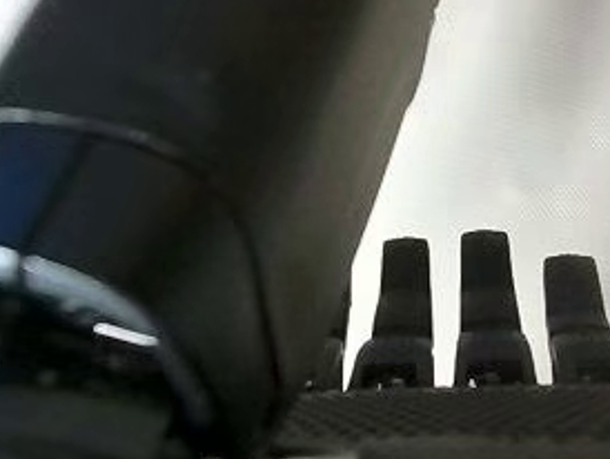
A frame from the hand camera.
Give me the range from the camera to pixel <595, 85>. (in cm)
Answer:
About 42.1 centimeters from the camera.
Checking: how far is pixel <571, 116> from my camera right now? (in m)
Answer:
It's roughly 0.421 meters from the lens.
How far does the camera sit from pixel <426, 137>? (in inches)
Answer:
It's roughly 17.8 inches from the lens.
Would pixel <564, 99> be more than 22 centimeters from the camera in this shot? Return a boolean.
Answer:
True
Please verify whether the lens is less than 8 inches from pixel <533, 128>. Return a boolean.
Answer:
False
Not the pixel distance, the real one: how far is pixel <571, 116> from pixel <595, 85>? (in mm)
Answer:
I get 26 millimeters.
